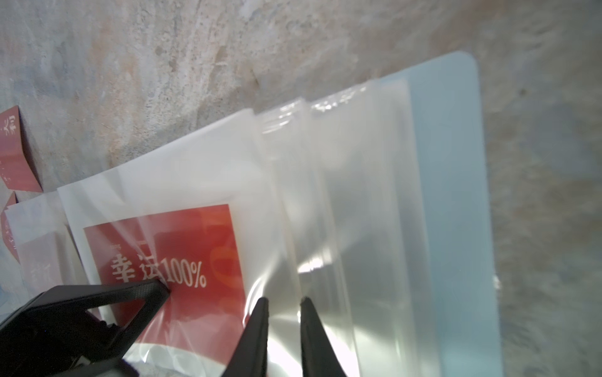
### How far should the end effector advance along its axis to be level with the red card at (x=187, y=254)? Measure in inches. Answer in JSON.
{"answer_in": 1.3}

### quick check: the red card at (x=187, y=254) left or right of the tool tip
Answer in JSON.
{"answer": "left"}

